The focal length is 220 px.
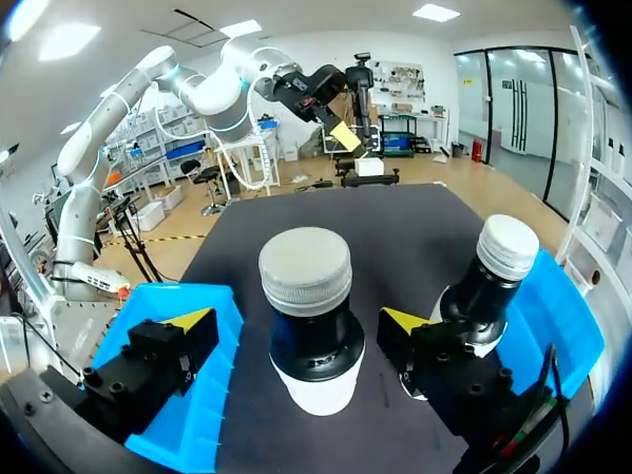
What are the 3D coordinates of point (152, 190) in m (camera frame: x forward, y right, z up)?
(3.442, -3.186, 0.905)

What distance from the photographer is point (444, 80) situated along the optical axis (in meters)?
3.26

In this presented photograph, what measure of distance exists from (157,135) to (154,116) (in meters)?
0.42

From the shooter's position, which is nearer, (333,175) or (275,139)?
(333,175)

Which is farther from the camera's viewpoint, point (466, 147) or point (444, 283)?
point (466, 147)

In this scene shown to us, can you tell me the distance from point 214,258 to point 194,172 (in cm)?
247.9

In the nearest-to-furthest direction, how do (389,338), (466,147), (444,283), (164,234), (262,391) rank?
(389,338)
(262,391)
(444,283)
(164,234)
(466,147)

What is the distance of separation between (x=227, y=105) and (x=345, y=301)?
0.42 metres

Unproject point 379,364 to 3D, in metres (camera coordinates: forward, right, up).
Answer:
(0.222, 0.075, -0.149)

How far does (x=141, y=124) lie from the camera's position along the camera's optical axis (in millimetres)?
3102

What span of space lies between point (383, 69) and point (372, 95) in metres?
0.63

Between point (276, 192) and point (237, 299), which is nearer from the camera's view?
point (237, 299)

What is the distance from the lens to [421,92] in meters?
3.46

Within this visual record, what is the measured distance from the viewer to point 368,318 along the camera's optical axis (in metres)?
0.28

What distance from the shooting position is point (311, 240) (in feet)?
0.32

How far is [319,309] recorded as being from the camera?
0.08 m

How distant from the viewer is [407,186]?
629 mm

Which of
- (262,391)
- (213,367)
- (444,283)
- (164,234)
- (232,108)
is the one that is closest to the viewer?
(213,367)

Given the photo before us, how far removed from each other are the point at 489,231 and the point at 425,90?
16.320 feet

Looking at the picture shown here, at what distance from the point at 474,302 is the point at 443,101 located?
5.20 meters

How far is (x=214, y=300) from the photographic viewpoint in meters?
0.25

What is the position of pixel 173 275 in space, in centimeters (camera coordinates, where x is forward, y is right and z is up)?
(150.2, -113.1, -30.8)

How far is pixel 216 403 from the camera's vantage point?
16.5cm
